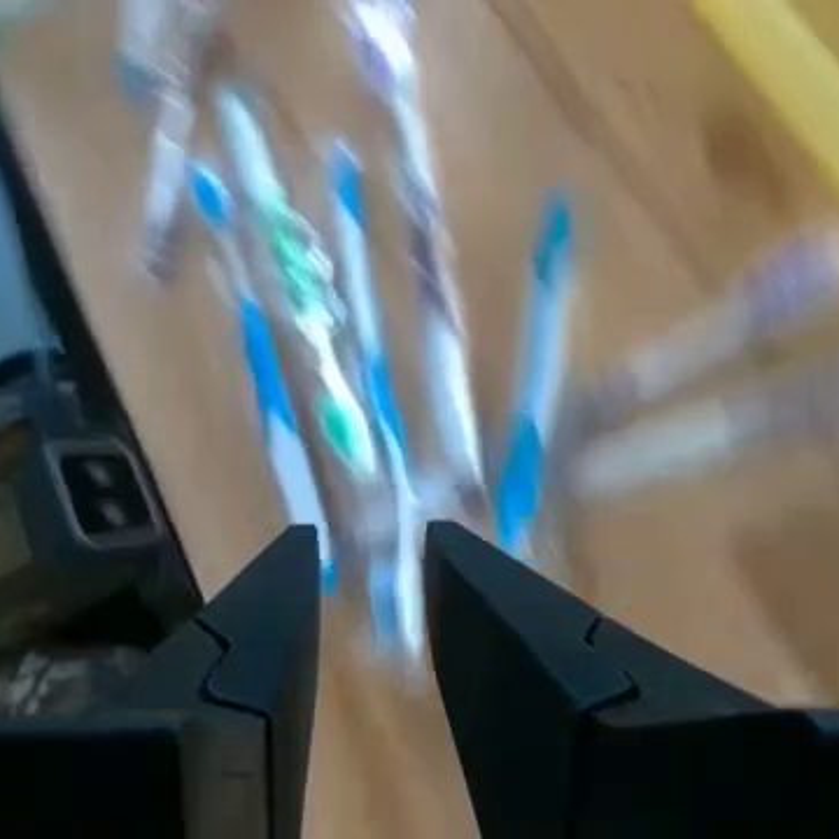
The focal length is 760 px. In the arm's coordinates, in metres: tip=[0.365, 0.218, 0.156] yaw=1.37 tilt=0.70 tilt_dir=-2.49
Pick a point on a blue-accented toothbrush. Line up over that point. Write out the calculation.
Blue-accented toothbrush: pixel (292, 474)
Spot straight below the gripper: (608, 510)
Error right in the picture ≈ -0.106 m
Error up in the picture ≈ 0.011 m
Picture right, in the arm's axes = (cos(yaw), sin(yaw)) = (cos(1.37), sin(1.37)) = (0.199, 0.980)
Picture up, in the arm's axes = (-sin(yaw), cos(yaw)) = (-0.980, 0.199)
Move = error right × picture right + error up × picture up = -0.106 × (0.199, 0.980) + 0.011 × (-0.980, 0.199) = (-0.032, -0.102) m
Target = tip + move = (0.365, 0.218) + (-0.032, -0.102) = (0.333, 0.116) m
Distance to move = √((-0.032)² + (-0.102)²) = 0.107 m
Lined up already (within 0.02 m)? 0.107 ≥ 0.02, so no
